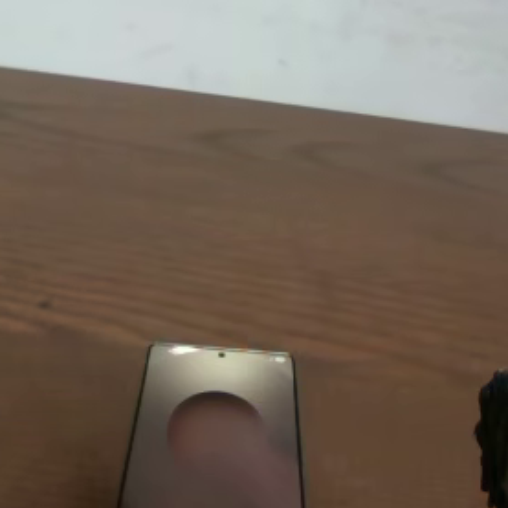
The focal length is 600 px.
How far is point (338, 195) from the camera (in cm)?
47.3
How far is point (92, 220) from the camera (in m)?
0.404
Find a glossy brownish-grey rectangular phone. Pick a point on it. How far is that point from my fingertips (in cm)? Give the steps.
Where the fingertips would meet: at (232, 405), depth: about 9.5 cm
Glossy brownish-grey rectangular phone: at (215, 453), depth: about 26.7 cm
Forward = object depth - fingertip depth = 26.7 - 9.5 = 17.2 cm
Right of the fingertips: about -0.9 cm
Down from the fingertips: about 8.3 cm
Straight-line distance = sqrt(forward^2 + right^2 + down^2) = sqrt(17.2^2 + (-0.9)^2 + 8.3^2) = 19.1 cm
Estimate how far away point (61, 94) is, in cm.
57.0
